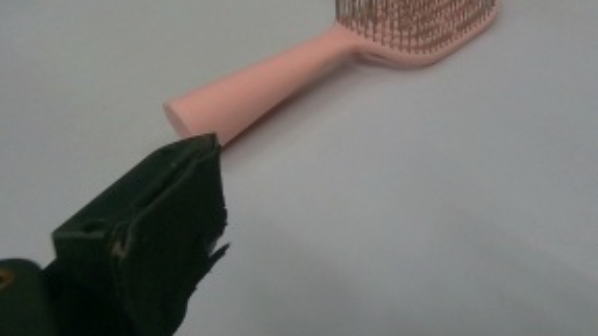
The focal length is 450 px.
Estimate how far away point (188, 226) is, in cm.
7.6
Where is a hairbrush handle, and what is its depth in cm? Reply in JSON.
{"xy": [219, 107], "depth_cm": 19.9}
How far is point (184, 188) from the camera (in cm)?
7.5
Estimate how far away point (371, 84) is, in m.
0.25
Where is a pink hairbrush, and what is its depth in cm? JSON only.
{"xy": [413, 13], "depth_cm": 27.8}
